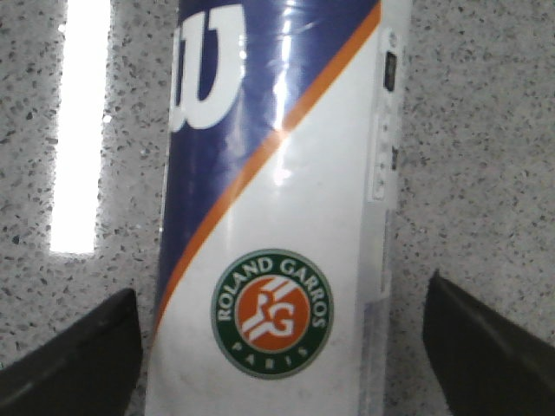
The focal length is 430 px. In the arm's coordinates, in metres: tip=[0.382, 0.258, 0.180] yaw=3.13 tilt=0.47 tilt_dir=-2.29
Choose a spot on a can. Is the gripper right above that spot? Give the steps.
Can: at (270, 327)
Spot straight below the gripper: (285, 315)
Offset right in the image ≈ -0.009 m
Offset up in the image ≈ 0.002 m
Image right, in the arm's axes = (cos(yaw), sin(yaw)) = (cos(3.13), sin(3.13)) = (-1.000, 0.012)
Image up, in the arm's axes = (-sin(yaw), cos(yaw)) = (-0.012, -1.000)
Move = offset right × image right + offset up × image up = -0.009 × (-1.000, 0.012) + 0.002 × (-0.012, -1.000) = (0.009, -0.002) m
Target = tip + move = (0.382, 0.258) + (0.009, -0.002) = (0.391, 0.256) m
Distance to move = √(0.009² + (-0.002)²) = 0.009 m
Lined up (within 0.02 m)? 0.009 < 0.02, so yes
